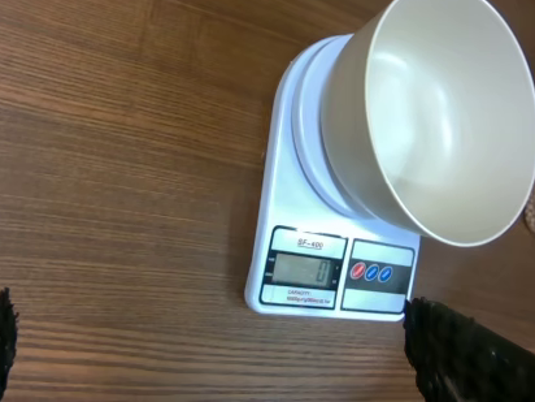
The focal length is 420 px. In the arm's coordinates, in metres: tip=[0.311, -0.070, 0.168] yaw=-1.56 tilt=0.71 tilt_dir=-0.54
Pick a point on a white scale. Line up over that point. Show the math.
White scale: at (333, 260)
Where the gripper would land: (97, 257)
Gap right in the image: about 0.168 m
Gap up in the image: about -0.005 m
Image right, in the arm's axes = (cos(yaw), sin(yaw)) = (cos(-1.56), sin(-1.56)) = (0.011, -1.000)
Image up, in the arm's axes = (-sin(yaw), cos(yaw)) = (1.000, 0.011)
Move = gap right * image right + gap up * image up = 0.168 * (0.011, -1.000) + (-0.005) * (1.000, 0.011) = (-0.003, -0.168) m
Goal = tip + move = (0.311, -0.070) + (-0.003, -0.168) = (0.308, -0.238) m
Distance to move = sqrt((-0.003)^2 + (-0.168)^2) = 0.168 m
Lined up before moving (within 0.02 m)? 0.168 >= 0.02, so no
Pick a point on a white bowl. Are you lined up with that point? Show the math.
White bowl: at (431, 117)
Where the gripper would land: (97, 257)
Gap right in the image: about 0.247 m
Gap up in the image: about 0.107 m
Image right, in the arm's axes = (cos(yaw), sin(yaw)) = (cos(-1.56), sin(-1.56)) = (0.011, -1.000)
Image up, in the arm's axes = (-sin(yaw), cos(yaw)) = (1.000, 0.011)
Move = gap right * image right + gap up * image up = 0.247 * (0.011, -1.000) + 0.107 * (1.000, 0.011) = (0.110, -0.246) m
Goal = tip + move = (0.311, -0.070) + (0.110, -0.246) = (0.421, -0.316) m
Distance to move = sqrt(0.110^2 + (-0.246)^2) = 0.269 m
Lined up (within 0.02 m)? 0.269 >= 0.02, so no
